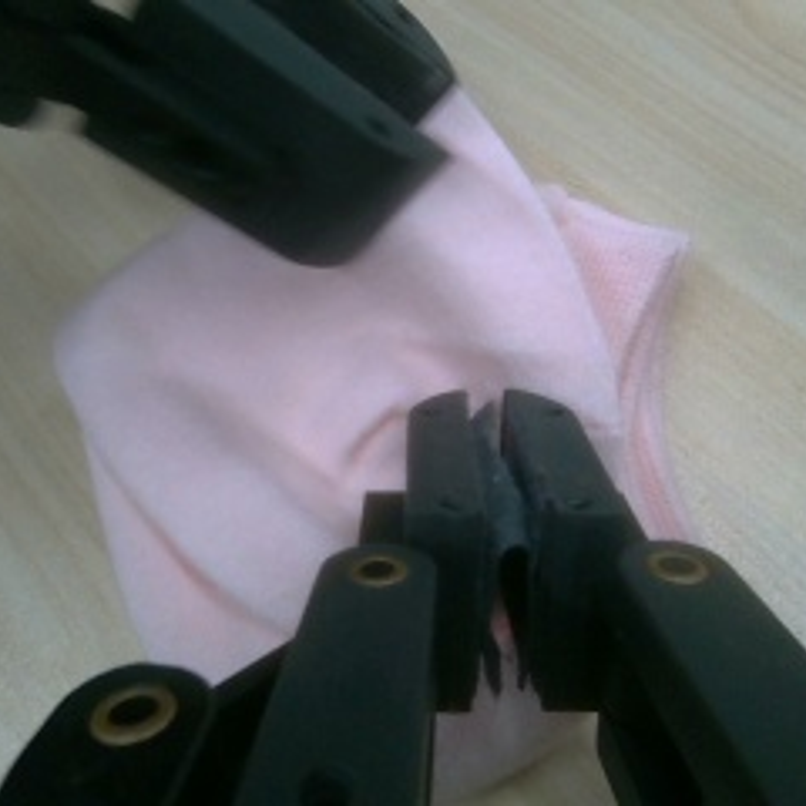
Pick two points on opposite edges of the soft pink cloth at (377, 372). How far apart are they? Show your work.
Physical size ≈ 10.8 cm
Endpoints: (90, 460), (668, 283)
Apparent size = √((668 - 90)² + (460 - 283)²) = 604 px
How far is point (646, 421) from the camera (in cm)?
11.9
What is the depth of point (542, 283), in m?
0.11
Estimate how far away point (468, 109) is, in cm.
14.8
